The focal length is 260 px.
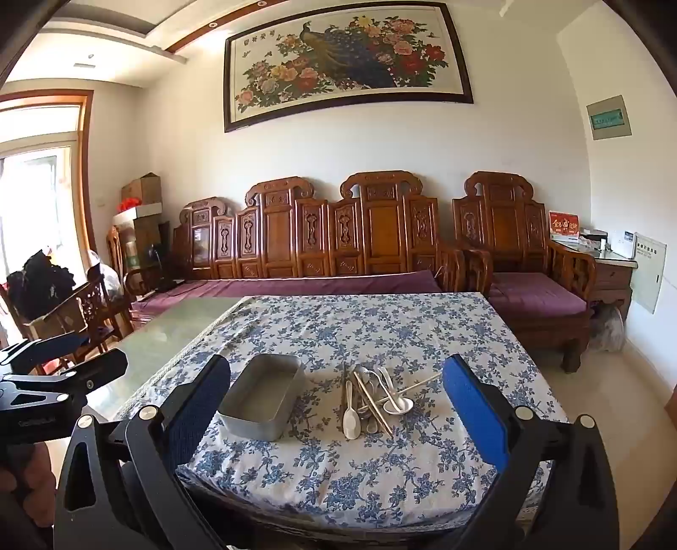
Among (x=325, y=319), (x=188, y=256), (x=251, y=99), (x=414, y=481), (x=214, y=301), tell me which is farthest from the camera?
(x=188, y=256)

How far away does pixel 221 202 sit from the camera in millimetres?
1811

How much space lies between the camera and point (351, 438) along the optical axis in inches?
15.56

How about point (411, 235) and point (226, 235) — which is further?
point (226, 235)

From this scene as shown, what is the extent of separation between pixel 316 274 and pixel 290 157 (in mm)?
848

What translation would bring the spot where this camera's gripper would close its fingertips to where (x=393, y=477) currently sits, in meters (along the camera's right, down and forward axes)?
(0.084, 0.254, 0.179)

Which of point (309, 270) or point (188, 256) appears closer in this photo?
point (309, 270)

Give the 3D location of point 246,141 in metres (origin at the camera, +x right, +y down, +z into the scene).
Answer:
(-0.679, -1.081, 1.658)

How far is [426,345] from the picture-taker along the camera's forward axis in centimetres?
64.4

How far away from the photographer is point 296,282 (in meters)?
1.60

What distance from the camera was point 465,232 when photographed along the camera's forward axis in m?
1.48

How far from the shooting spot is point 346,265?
1661 millimetres

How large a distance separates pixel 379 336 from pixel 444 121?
4.918ft

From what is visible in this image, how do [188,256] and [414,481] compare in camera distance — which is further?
[188,256]

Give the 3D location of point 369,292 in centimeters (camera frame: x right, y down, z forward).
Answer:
(16.5, 3.8, 133.3)

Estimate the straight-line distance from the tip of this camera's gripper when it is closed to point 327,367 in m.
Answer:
0.50

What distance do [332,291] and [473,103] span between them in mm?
1577

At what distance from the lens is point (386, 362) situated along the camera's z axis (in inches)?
23.57

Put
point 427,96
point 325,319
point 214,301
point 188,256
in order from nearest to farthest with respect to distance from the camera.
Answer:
1. point 325,319
2. point 214,301
3. point 427,96
4. point 188,256

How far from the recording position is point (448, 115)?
1332 mm

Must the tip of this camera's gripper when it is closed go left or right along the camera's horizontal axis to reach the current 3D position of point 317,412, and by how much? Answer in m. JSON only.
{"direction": "left", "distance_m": 0.040}

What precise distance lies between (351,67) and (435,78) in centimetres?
57.4

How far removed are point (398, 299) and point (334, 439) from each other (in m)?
0.64

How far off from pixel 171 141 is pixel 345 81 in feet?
5.30

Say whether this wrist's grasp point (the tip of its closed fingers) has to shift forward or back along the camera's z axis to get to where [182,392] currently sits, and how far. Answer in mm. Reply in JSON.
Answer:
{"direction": "back", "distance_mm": 51}

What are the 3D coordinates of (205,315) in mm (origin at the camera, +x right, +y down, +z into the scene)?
(-528, 121, 952)

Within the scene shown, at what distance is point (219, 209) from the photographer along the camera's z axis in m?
1.82
